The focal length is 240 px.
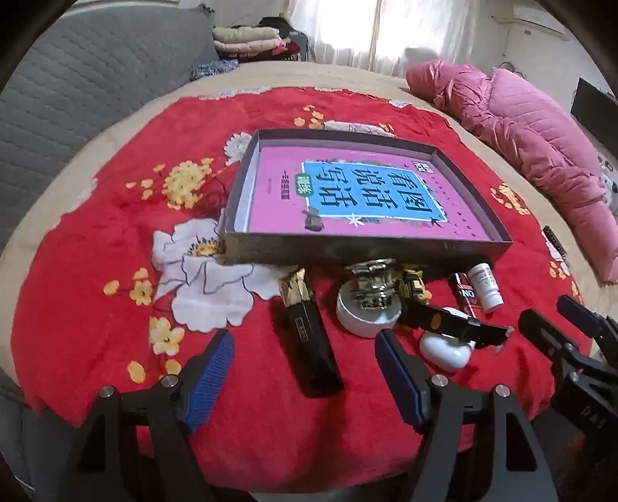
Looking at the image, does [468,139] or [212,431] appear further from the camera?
[468,139]

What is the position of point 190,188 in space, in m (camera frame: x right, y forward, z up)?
(-0.150, 0.268, 0.106)

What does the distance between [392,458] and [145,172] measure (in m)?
0.434

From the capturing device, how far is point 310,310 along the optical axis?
0.153 meters

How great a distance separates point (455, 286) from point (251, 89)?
779mm

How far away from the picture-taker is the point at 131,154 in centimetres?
32.4

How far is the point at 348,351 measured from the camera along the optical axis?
157 mm

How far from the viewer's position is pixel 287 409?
13.2cm

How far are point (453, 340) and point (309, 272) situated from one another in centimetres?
12.9

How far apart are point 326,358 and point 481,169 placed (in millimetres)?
472

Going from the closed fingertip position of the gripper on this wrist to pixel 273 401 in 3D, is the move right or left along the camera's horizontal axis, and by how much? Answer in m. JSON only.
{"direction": "left", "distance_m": 0.021}

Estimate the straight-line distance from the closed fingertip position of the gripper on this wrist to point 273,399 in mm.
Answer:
53

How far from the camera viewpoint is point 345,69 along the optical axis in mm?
1004

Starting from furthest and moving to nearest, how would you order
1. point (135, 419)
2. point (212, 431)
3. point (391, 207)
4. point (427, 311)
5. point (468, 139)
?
1. point (468, 139)
2. point (391, 207)
3. point (427, 311)
4. point (212, 431)
5. point (135, 419)

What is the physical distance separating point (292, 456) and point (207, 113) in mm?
629

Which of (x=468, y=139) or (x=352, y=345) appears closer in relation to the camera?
(x=352, y=345)

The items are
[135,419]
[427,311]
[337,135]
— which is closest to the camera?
[135,419]

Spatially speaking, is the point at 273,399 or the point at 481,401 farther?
the point at 273,399

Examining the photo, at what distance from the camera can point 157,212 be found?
0.785 feet

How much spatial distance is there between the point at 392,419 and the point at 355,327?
0.071 m

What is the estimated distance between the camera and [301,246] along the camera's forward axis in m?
0.185

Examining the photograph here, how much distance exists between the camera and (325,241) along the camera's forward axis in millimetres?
181

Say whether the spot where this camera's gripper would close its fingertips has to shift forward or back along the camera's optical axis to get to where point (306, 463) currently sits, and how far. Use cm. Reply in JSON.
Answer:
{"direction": "back", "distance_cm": 2.0}

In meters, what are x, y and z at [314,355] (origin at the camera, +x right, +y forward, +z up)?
(0.005, 0.139, -0.052)

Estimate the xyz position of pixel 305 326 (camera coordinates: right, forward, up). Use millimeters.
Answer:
(-1, 147, -36)

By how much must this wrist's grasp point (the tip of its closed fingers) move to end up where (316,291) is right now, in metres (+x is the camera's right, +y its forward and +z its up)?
(0.009, 0.059, 0.018)

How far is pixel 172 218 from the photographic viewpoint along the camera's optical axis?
0.759ft
